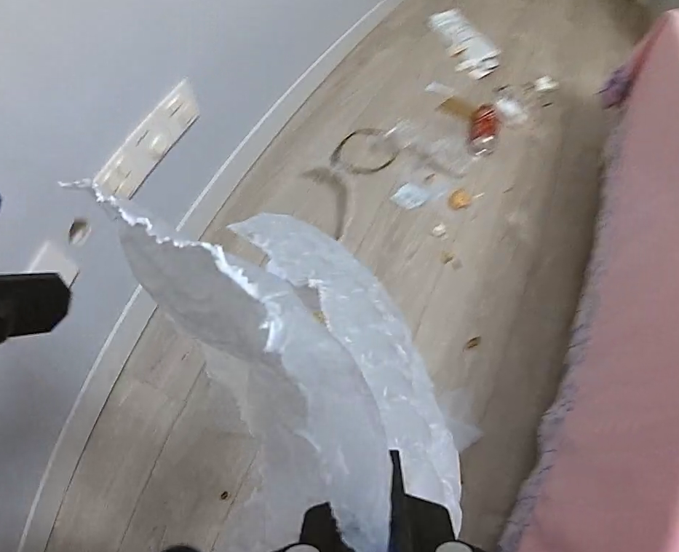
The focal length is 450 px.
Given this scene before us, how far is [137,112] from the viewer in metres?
0.626

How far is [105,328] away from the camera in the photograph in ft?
2.349

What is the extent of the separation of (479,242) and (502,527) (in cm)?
54.3

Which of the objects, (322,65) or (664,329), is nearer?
(664,329)

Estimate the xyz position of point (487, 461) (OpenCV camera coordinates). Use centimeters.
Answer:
(24.3, 29.8, 64.1)

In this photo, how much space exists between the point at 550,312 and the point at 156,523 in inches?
32.64

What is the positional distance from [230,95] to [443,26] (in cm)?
85.5

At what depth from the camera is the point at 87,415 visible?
704 mm

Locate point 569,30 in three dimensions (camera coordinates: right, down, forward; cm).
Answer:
(83.5, -99.9, 133.5)

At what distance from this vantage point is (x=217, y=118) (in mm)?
826

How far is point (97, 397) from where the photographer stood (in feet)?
2.371

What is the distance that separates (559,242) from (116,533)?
1052mm

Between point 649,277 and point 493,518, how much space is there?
44.5cm

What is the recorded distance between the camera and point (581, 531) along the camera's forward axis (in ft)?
1.092

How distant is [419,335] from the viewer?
2.507ft

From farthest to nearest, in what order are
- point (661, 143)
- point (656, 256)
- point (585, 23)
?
1. point (585, 23)
2. point (661, 143)
3. point (656, 256)

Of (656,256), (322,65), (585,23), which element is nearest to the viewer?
(656,256)

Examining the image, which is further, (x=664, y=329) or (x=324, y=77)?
(x=324, y=77)

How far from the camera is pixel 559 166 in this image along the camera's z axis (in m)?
0.956

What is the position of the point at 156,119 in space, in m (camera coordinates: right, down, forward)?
(-0.309, -0.276, 0.670)

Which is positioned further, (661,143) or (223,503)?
(223,503)

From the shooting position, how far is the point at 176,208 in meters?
0.809

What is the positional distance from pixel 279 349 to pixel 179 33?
730 mm
